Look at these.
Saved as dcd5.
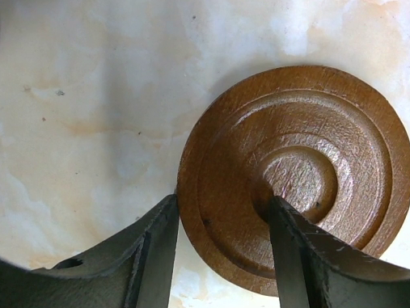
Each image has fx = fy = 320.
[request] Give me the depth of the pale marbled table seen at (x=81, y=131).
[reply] about 0.147 m
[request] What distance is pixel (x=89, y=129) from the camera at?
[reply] about 0.147 m
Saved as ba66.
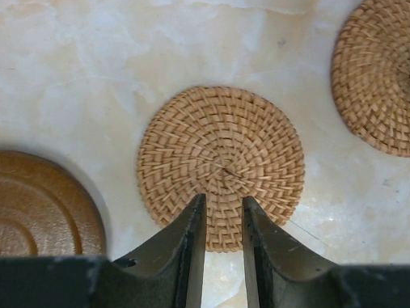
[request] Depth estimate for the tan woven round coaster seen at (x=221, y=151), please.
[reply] about 0.183 m
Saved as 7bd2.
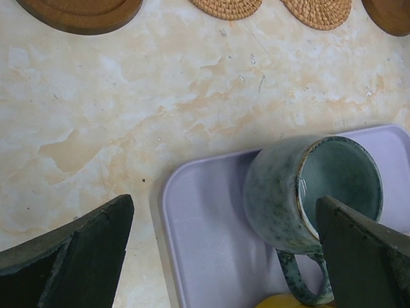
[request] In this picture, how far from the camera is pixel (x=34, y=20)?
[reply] about 0.250 m
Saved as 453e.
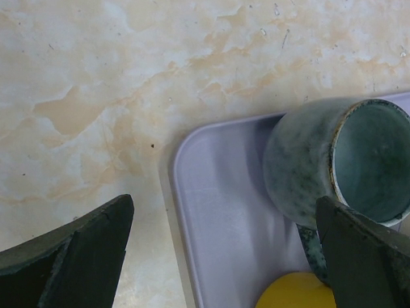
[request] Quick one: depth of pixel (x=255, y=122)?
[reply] about 0.255 m
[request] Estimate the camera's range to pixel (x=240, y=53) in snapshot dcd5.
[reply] about 0.141 m
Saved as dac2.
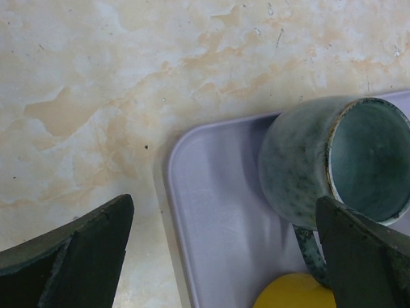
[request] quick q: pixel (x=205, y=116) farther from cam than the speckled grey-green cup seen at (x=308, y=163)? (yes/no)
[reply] yes
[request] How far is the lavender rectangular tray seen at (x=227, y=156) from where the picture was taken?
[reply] about 0.245 m
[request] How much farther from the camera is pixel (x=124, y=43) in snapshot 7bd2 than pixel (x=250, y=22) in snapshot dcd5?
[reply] 0.133 m
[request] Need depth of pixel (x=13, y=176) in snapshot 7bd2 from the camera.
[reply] about 0.228 m
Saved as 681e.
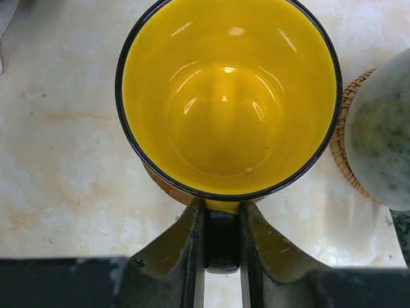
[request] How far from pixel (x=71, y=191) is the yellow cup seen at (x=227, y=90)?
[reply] about 0.123 m
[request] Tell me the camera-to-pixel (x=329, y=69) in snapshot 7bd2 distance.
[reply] about 0.346 m
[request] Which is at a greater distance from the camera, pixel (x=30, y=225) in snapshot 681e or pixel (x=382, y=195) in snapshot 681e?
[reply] pixel (x=30, y=225) in snapshot 681e
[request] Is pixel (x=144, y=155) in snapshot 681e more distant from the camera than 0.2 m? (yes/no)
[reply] no
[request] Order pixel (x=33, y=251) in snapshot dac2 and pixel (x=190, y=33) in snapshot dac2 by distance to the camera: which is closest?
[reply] pixel (x=33, y=251) in snapshot dac2
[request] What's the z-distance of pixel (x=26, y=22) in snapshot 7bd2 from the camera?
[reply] about 0.248 m
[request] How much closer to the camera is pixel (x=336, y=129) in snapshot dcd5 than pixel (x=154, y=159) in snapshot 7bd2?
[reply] 0.126 m
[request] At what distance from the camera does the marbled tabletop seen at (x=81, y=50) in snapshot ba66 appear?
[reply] about 0.181 m
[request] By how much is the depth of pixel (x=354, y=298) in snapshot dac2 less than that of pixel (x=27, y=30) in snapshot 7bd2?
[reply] 0.146 m
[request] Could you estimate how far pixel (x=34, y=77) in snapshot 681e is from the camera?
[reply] about 0.223 m
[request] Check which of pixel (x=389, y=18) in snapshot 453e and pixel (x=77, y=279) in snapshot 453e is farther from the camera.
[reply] pixel (x=389, y=18) in snapshot 453e
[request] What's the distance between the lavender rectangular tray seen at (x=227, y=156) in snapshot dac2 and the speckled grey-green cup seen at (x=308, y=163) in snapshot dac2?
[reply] about 0.078 m
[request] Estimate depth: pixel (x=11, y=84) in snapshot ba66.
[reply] about 0.179 m
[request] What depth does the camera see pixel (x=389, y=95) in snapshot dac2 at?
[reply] about 0.298 m
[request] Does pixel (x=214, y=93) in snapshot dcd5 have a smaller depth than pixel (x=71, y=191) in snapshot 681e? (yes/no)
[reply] yes
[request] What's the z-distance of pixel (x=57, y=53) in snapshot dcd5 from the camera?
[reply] about 0.141 m
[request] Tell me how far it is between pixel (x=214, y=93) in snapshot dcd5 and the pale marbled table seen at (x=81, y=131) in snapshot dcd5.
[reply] about 0.063 m
